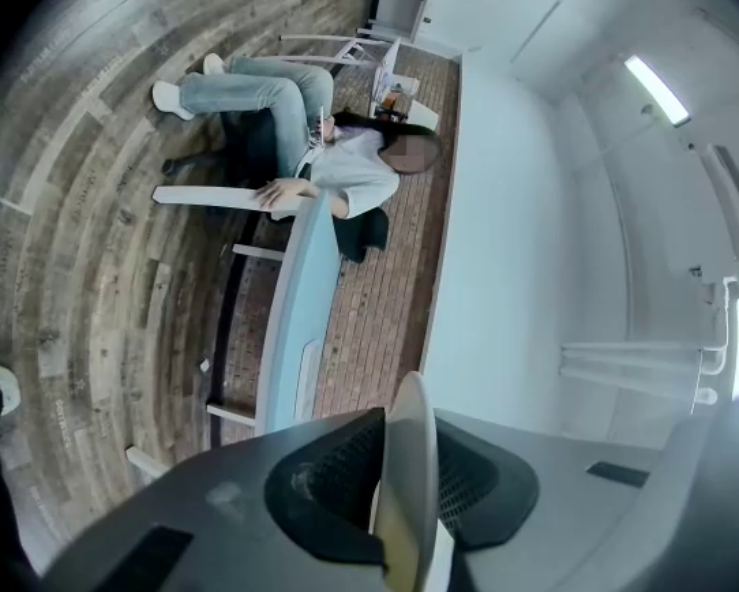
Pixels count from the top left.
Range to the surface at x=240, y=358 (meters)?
1.3 m

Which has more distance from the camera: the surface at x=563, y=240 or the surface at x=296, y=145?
the surface at x=563, y=240

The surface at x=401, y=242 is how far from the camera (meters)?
1.5 m

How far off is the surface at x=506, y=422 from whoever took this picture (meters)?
1.2 m

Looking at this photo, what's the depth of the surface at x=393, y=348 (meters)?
1.4 m

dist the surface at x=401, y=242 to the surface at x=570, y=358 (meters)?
1.8 m

